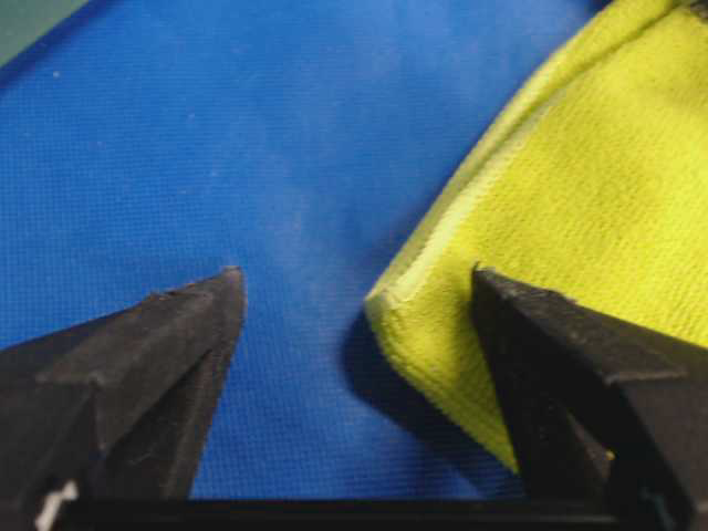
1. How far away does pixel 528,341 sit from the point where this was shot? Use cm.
12.4 cm.
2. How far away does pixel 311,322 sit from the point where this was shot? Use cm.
16.2 cm.
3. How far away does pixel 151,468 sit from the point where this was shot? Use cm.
12.6 cm.
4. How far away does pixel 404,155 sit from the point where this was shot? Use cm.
18.0 cm.
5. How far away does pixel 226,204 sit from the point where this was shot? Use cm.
17.2 cm.
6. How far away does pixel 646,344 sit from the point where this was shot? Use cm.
10.7 cm.
